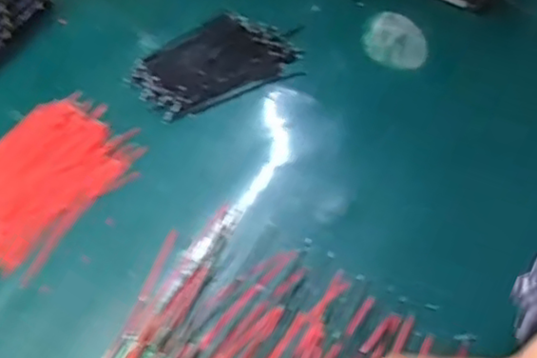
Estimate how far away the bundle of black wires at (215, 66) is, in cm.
49.0
